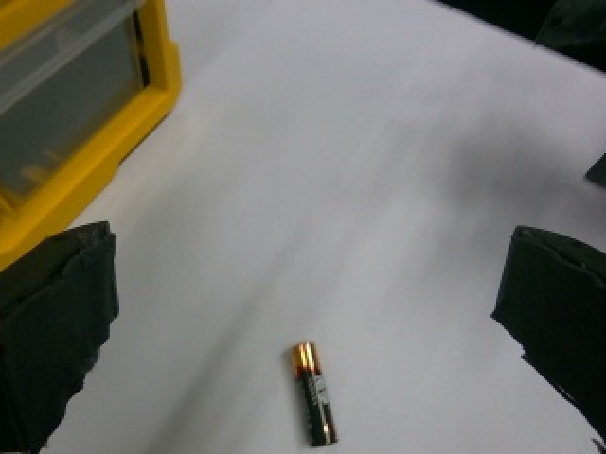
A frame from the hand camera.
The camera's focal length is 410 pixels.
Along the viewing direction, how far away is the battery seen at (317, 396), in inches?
Roughly 7.9 in.
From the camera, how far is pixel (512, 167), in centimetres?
Estimated at 32.1 cm.
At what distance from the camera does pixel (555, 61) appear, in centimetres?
It's about 39.6 cm away.
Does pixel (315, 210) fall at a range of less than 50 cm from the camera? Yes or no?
yes
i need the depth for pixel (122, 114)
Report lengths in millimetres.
Pixel (122, 114) sits about 246 mm away.
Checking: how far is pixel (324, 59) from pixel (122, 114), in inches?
About 6.9 in.
